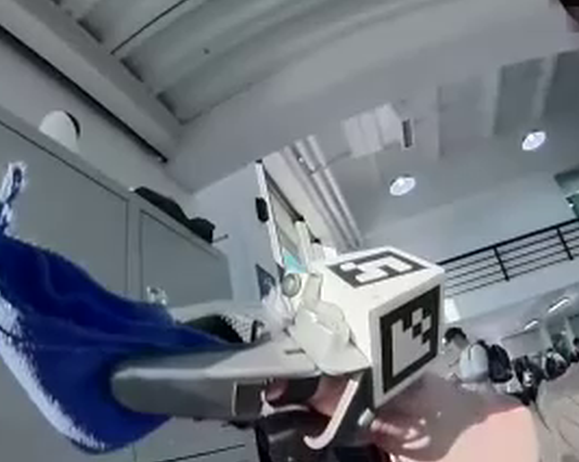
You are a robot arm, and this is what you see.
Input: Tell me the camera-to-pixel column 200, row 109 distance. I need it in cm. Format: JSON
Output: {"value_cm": 162}
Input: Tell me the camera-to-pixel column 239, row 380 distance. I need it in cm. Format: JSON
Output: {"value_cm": 14}
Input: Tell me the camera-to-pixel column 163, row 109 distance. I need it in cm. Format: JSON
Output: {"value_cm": 154}
